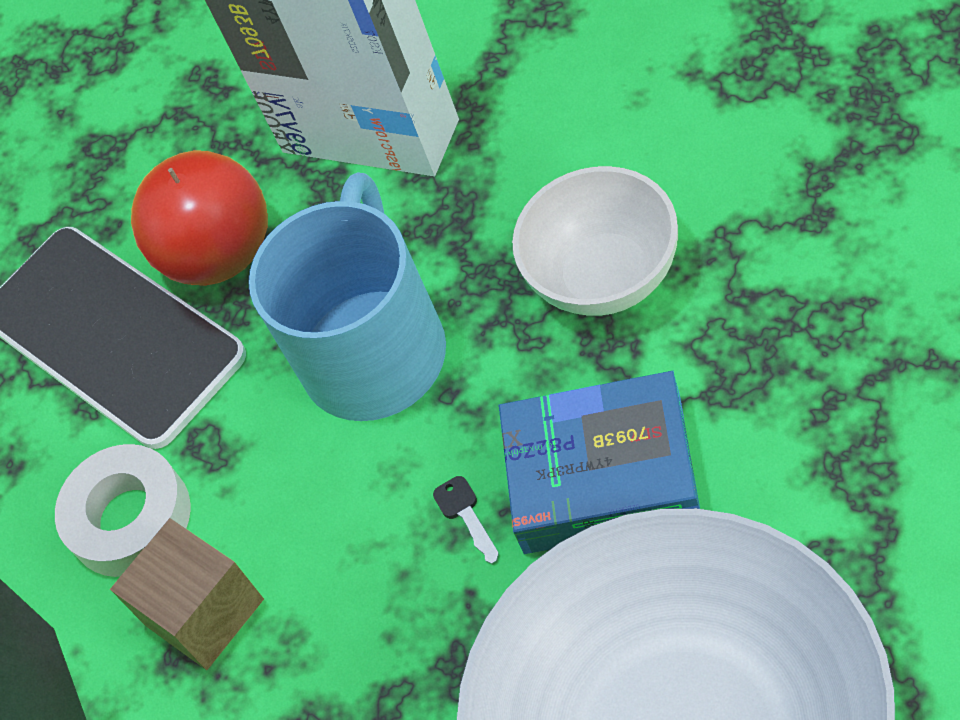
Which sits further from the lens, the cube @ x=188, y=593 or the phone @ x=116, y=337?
phone

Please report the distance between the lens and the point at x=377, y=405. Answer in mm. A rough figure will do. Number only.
904

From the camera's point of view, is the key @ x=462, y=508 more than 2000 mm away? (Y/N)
N.

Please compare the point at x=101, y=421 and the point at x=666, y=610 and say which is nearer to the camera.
point at x=666, y=610

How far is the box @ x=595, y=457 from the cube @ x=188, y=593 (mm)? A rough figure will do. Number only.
199

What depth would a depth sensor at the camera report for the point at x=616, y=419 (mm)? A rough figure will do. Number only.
854

